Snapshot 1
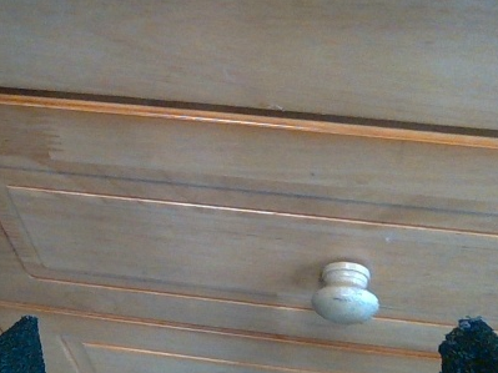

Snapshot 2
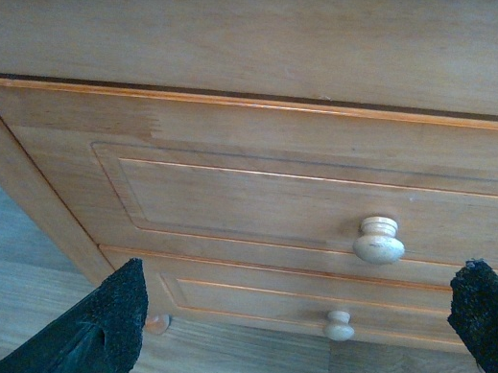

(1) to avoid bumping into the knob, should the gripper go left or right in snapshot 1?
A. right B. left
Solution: B
